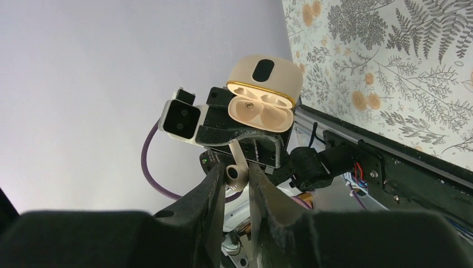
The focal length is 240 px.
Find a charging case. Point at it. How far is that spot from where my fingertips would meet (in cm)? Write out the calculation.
Where the fingertips would meet: pixel (237, 166), depth ≈ 14.9 cm
Charging case: pixel (265, 79), depth ≈ 16.6 cm
Forward = object depth − fingertip depth = 16.6 − 14.9 = 1.7 cm
Right of the fingertips ≈ 1.9 cm
Down from the fingertips ≈ -5.8 cm
Straight-line distance = √(forward² + right² + down²) = √(1.7² + 1.9² + (-5.8)²) = 6.3 cm
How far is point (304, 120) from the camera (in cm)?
73.5
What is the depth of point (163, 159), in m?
0.77
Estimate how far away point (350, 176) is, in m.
0.58
